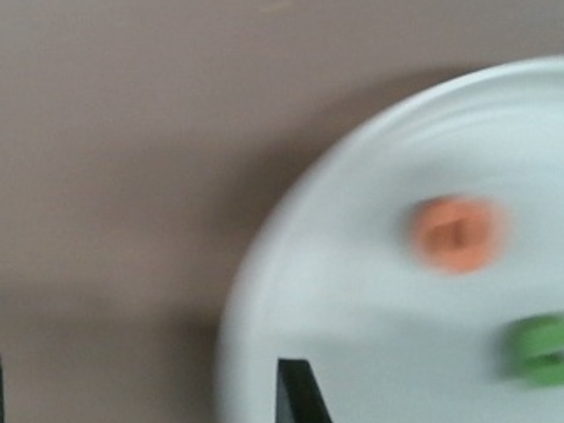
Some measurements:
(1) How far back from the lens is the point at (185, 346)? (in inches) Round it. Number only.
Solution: 10
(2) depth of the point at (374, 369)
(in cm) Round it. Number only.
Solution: 25
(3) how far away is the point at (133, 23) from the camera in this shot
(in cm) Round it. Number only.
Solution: 21
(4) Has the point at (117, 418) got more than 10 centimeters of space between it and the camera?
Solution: yes
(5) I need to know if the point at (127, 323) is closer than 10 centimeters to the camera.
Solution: no
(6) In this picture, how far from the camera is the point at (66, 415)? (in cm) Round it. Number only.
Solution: 25
